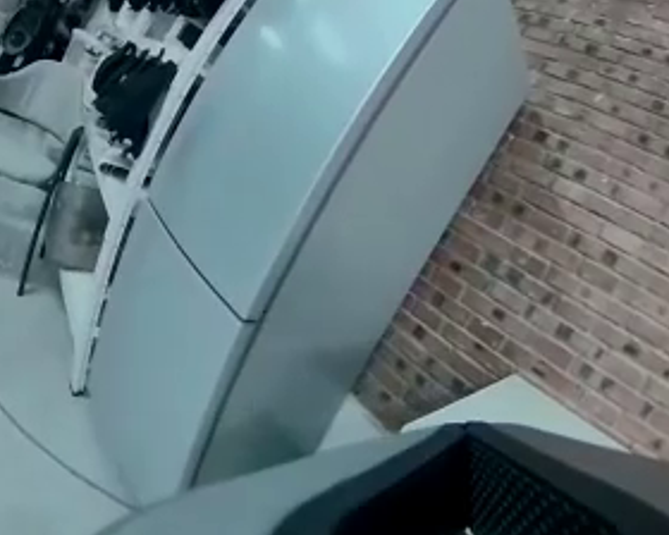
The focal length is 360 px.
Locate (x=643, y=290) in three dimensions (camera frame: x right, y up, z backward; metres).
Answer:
(0.754, -0.068, -0.673)

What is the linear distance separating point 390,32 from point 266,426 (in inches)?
34.31

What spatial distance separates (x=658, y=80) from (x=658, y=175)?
320 mm

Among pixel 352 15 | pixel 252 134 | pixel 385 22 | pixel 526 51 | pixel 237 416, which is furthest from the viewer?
pixel 526 51

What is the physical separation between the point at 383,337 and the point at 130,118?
0.93 meters

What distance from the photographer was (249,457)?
2.895 ft

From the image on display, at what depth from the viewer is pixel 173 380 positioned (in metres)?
0.75

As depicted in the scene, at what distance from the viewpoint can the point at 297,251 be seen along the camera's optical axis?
2.070ft

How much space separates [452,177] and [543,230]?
11.95 inches

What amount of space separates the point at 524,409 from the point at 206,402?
0.64 meters

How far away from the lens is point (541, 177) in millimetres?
886

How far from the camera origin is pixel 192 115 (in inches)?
33.29

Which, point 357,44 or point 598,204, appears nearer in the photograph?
point 357,44

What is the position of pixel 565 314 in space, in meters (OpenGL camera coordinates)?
(0.589, -0.132, -0.801)

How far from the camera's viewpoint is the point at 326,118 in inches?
22.63

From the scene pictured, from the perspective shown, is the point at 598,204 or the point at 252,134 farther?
the point at 598,204

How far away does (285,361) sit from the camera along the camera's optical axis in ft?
2.57

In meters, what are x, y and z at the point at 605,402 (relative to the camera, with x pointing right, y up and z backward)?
(0.654, -0.362, -0.703)

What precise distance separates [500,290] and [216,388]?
73.9 cm

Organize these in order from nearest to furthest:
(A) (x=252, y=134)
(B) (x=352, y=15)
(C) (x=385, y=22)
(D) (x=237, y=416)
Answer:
(C) (x=385, y=22), (B) (x=352, y=15), (A) (x=252, y=134), (D) (x=237, y=416)

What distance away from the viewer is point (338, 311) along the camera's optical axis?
82.7 cm

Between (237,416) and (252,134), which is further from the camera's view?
(237,416)

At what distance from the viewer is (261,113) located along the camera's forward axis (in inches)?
26.62
